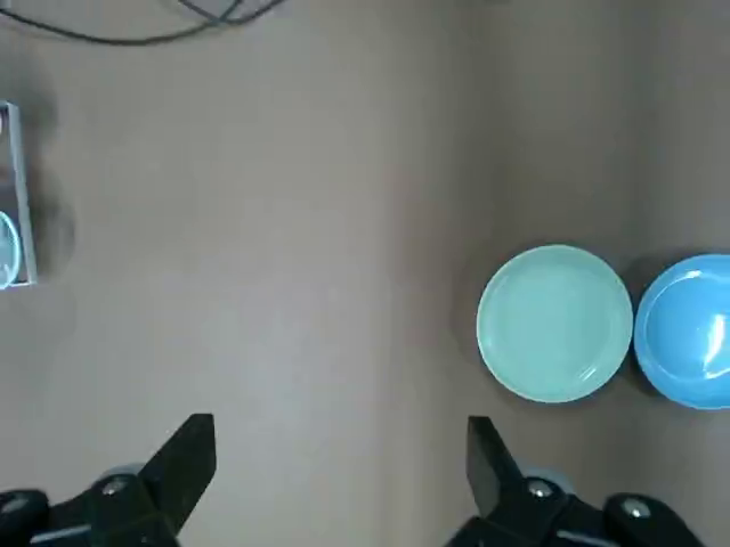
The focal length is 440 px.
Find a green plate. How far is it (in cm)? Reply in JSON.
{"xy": [554, 324], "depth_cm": 57.4}
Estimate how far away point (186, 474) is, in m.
0.120
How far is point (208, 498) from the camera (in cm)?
58.6
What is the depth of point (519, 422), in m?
0.584
